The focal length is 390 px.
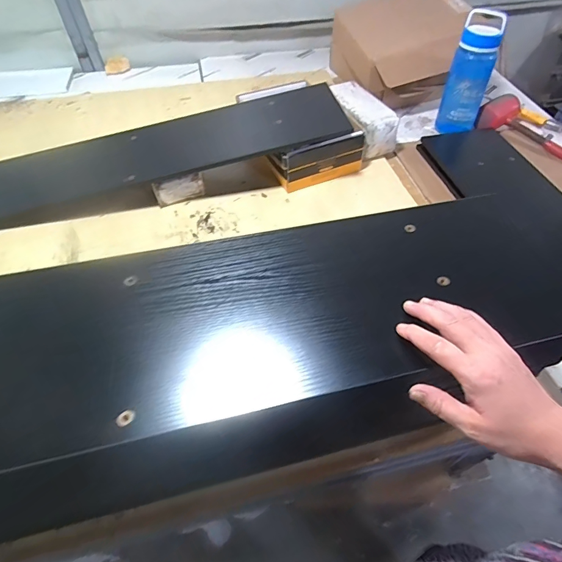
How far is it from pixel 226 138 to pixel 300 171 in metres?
0.25

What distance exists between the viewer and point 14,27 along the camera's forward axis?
127.8 centimetres

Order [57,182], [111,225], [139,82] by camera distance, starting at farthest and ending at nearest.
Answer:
1. [139,82]
2. [57,182]
3. [111,225]

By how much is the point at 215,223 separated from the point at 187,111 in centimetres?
54.1

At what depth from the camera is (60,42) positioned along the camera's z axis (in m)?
1.31

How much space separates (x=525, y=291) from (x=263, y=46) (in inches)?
56.15

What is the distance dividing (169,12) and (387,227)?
1.33 metres

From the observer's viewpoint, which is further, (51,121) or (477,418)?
(51,121)

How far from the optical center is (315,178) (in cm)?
91.4

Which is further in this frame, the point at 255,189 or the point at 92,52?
the point at 92,52

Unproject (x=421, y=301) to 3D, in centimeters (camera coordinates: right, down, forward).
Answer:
(14.2, 2.0, 38.2)

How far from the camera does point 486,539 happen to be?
3.541ft

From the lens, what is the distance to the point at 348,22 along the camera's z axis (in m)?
1.18

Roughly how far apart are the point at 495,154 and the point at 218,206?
71.5 cm

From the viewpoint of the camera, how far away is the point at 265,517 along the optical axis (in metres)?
1.23

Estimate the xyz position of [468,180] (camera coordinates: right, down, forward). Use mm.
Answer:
(481, -257, 959)

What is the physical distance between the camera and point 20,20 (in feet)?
4.14

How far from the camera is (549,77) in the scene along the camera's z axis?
6.139ft

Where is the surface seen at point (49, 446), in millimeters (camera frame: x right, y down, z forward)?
(-258, 184, 451)

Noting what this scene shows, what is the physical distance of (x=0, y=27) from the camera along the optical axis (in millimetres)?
1275

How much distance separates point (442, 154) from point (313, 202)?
1.362 ft

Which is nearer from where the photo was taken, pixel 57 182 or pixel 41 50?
pixel 57 182

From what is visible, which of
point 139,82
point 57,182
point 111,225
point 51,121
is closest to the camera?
point 111,225
